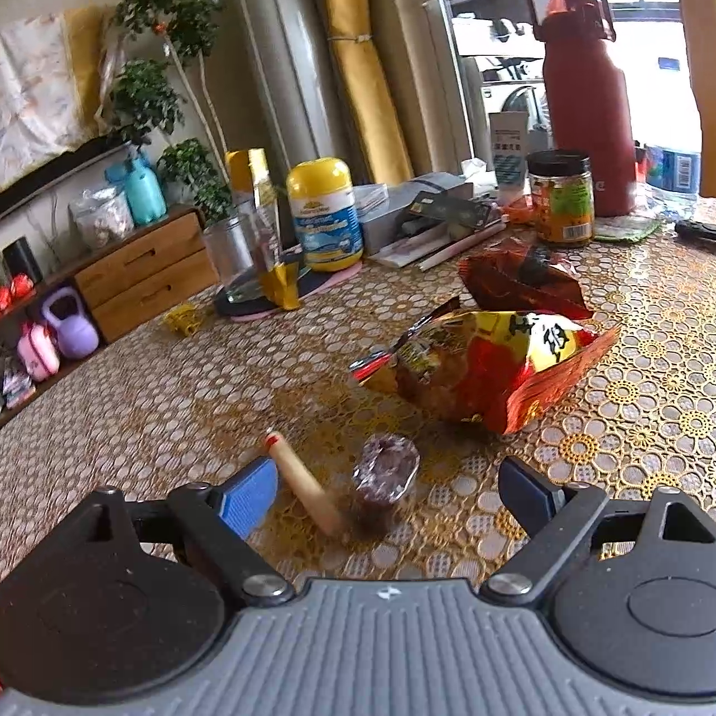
Q: From this camera angle, which side of the tall dark red flask seen at (588,102) should you avoid searching to find the purple kettlebell seen at (69,331): right or left?
A: right
Q: Where would the dark red foil bag seen at (521,281) land, top or bottom, once the image is given a quarter-turn counterclockwise?
A: top
Q: If this photo were mirrored horizontally, would the purple kettlebell seen at (69,331) appear to the right or left of the yellow-lidded white jar seen at (326,214)?
A: right
Q: Picture a shutter sliding up over the image from the bottom. Which gets covered first: the tall dark red flask seen at (588,102) or the yellow-lidded white jar seen at (326,214)?
A: the yellow-lidded white jar
Q: Which direction should the tall dark red flask seen at (588,102) be nudged, left or right, to bring it sideways toward the yellow-lidded white jar seen at (326,214) in the picture?
A: left
